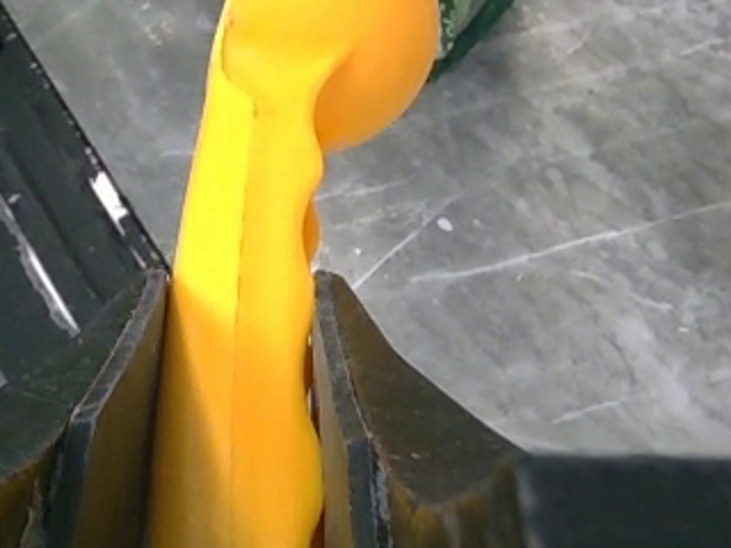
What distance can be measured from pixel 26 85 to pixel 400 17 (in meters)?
0.392

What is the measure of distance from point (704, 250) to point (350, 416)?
375 mm

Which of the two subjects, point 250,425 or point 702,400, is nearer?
point 250,425

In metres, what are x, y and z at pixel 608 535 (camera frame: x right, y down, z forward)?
(0.008, 0.009, 0.034)

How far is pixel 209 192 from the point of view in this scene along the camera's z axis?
0.143 metres

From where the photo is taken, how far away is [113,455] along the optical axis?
0.090 metres

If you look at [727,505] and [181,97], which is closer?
[727,505]

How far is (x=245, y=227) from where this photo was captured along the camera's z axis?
138mm

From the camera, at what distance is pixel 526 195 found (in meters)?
0.444

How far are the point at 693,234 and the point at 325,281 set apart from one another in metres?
0.333

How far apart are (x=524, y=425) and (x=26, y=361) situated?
0.898ft

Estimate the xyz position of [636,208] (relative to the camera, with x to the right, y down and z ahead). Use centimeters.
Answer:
(12.6, -3.1, 43.4)

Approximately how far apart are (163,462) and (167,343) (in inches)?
0.72

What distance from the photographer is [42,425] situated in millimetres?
82

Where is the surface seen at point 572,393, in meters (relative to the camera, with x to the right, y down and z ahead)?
(0.096, 0.055, 0.441)

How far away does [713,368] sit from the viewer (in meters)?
0.428

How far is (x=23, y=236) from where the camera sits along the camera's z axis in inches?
19.77

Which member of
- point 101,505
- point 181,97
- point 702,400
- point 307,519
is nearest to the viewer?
point 101,505

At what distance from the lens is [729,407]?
1.399 feet

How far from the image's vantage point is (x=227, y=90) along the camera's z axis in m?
0.158

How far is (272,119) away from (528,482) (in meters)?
0.126

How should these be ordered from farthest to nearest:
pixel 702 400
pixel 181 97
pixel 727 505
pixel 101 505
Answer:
pixel 181 97, pixel 702 400, pixel 101 505, pixel 727 505

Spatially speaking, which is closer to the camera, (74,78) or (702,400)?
(702,400)
